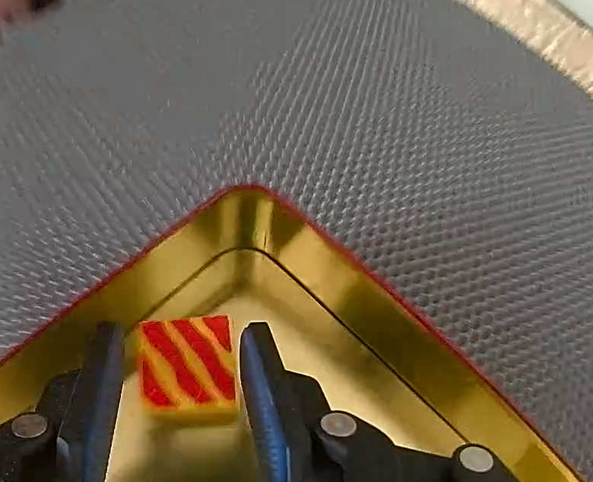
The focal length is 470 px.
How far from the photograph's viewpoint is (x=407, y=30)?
28.3cm

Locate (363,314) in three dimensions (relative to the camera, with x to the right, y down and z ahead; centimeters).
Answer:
(2.3, 2.4, 15.4)

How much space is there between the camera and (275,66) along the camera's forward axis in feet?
0.838

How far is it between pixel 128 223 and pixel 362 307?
111 millimetres

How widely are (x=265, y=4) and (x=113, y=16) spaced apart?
0.331 ft

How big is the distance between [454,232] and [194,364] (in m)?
0.140

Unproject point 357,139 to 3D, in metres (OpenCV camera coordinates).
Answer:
(0.033, -0.051, 0.237)

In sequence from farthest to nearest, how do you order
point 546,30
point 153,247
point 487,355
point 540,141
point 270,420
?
1. point 546,30
2. point 540,141
3. point 487,355
4. point 153,247
5. point 270,420

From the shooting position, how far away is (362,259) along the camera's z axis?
207mm

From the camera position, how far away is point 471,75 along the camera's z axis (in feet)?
0.890

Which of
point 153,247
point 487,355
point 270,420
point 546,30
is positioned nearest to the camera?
point 270,420

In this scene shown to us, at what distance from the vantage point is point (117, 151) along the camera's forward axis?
21.8 cm

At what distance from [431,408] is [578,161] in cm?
18.9

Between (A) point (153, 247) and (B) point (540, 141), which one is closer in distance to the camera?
(A) point (153, 247)

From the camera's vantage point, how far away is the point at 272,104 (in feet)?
0.794

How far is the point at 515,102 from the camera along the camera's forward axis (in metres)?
0.266

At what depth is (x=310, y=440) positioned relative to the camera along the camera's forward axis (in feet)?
0.272

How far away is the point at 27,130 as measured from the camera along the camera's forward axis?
0.218m

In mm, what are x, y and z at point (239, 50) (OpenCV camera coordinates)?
(-30, -111, 259)

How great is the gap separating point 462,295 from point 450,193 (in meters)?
0.053

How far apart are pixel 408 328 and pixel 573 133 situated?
0.208 metres

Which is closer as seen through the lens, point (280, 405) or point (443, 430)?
point (280, 405)

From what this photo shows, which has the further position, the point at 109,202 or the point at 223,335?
the point at 109,202
